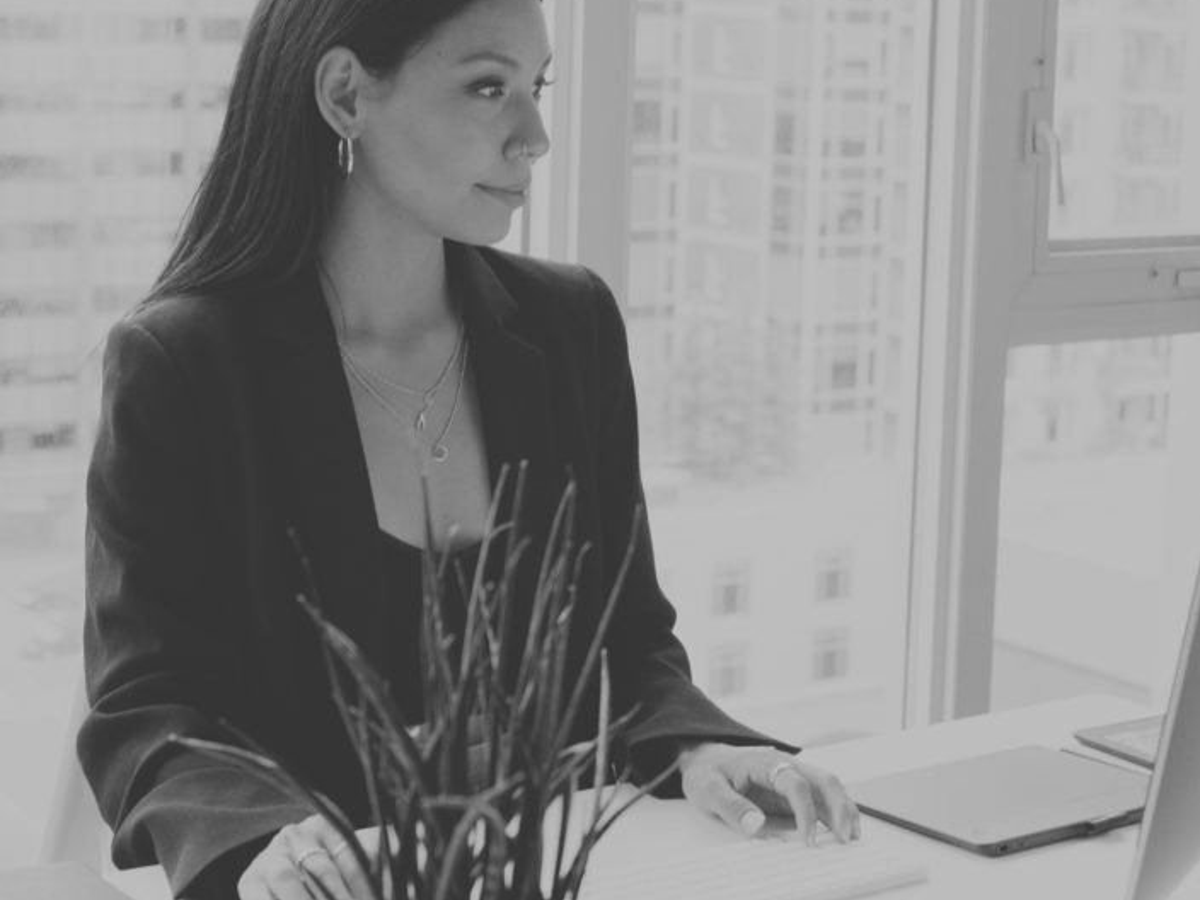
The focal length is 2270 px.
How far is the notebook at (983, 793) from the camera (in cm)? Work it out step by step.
Edge pixels: (890, 824), (1148, 774)
Actual span ≈ 20.9 cm
Span in pixels = √((1148 − 890)² + (824 − 774)²) = 263 px
Depth = focal length × actual span ÷ span in pixels = 2270 × 20.9 ÷ 263 = 180.4 cm
